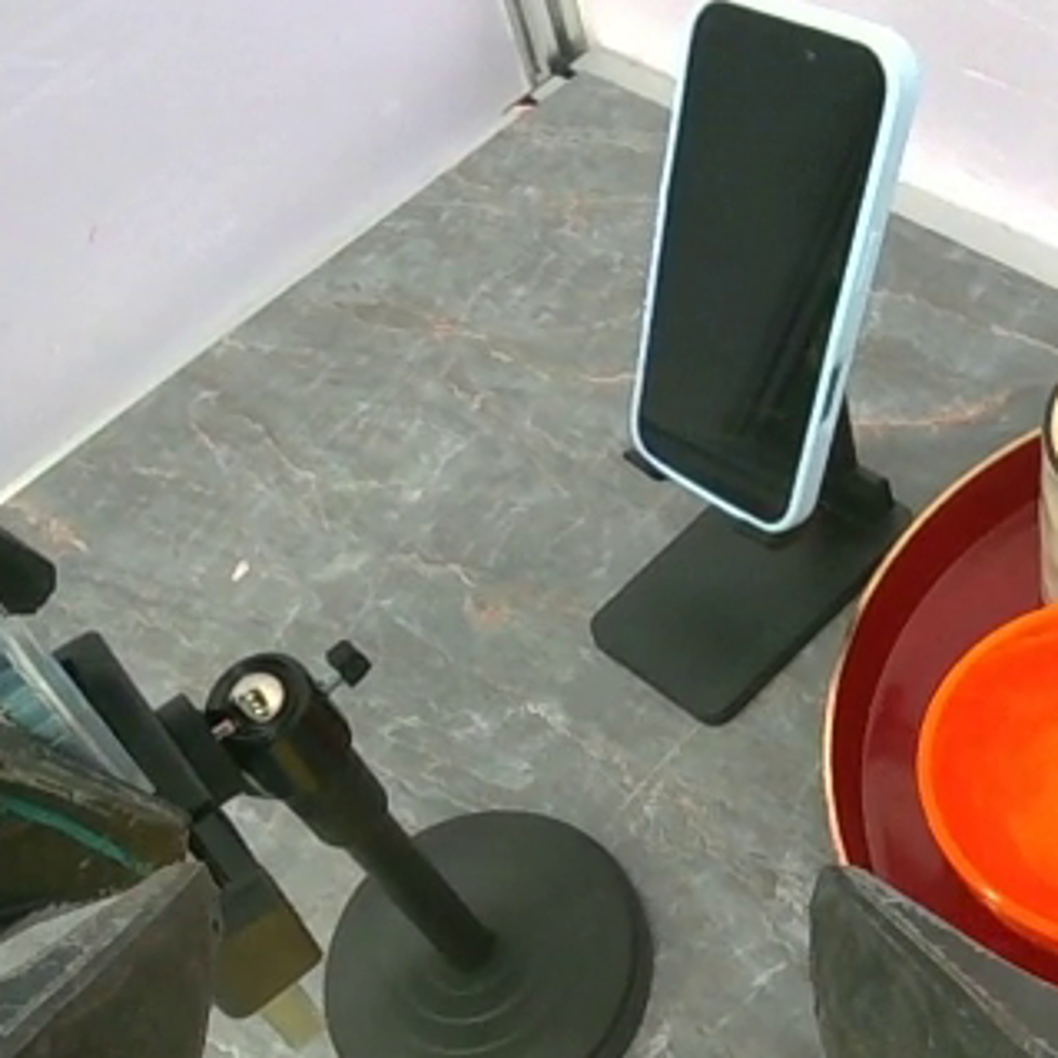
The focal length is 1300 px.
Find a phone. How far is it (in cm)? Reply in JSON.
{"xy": [791, 121], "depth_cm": 35.4}
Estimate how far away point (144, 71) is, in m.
0.643
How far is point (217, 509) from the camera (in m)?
0.603
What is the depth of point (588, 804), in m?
0.465
